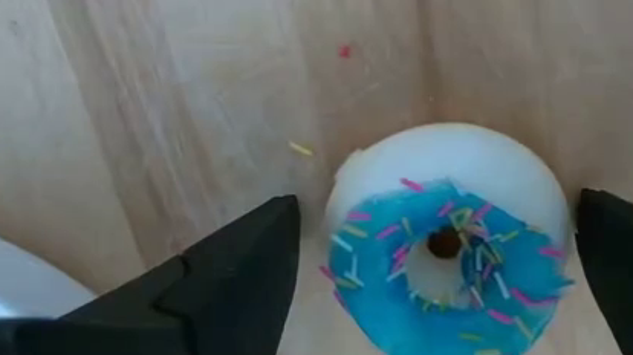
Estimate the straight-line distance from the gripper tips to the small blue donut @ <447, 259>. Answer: Approx. 1.3 cm.
